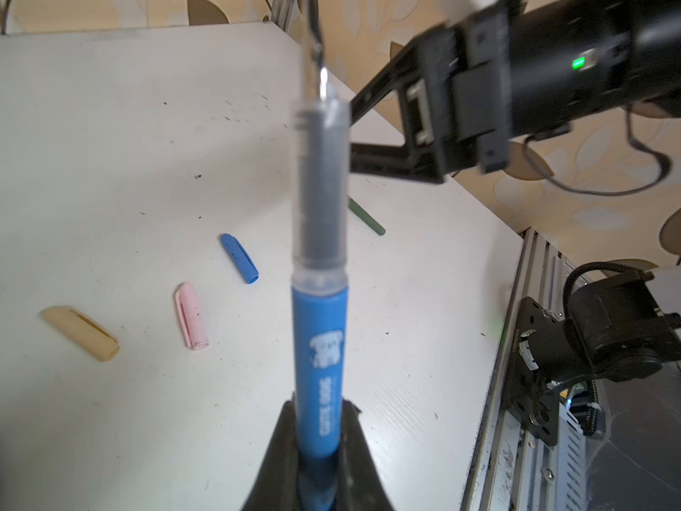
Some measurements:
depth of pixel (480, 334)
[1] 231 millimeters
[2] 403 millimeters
2
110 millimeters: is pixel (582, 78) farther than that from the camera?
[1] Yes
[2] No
1
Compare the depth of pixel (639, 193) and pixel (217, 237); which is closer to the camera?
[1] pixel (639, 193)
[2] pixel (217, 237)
2
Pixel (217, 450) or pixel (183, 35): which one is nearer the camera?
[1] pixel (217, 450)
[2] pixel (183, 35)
1
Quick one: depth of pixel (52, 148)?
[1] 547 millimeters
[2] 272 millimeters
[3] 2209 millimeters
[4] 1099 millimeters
2
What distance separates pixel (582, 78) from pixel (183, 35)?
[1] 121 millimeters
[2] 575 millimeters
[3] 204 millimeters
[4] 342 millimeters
2
